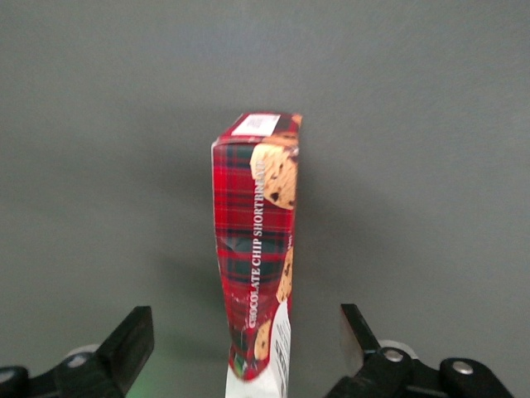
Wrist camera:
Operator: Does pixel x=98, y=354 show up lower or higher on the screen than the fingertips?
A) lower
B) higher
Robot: A) lower
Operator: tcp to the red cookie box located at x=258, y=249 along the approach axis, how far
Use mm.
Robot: 8 millimetres
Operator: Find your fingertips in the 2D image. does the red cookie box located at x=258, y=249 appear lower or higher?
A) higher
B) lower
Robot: A) higher
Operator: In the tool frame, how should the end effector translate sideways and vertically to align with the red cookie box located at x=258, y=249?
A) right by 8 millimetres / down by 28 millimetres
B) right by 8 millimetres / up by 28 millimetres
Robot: B) right by 8 millimetres / up by 28 millimetres
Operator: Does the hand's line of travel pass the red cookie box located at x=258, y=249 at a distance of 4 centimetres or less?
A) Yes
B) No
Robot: A) Yes
